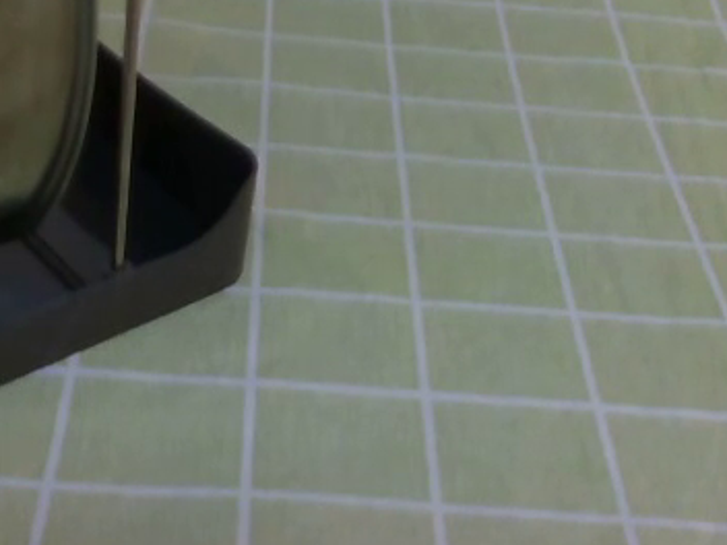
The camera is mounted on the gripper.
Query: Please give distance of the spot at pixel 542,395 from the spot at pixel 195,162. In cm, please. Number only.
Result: 13.8
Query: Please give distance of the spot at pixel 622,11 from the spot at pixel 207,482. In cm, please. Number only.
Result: 36.1
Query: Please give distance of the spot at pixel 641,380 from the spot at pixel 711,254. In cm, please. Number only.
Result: 8.1
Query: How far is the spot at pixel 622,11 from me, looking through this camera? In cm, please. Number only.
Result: 60.4
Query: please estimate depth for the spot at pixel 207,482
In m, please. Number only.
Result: 0.339
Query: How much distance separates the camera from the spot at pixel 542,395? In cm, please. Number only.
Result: 38.7
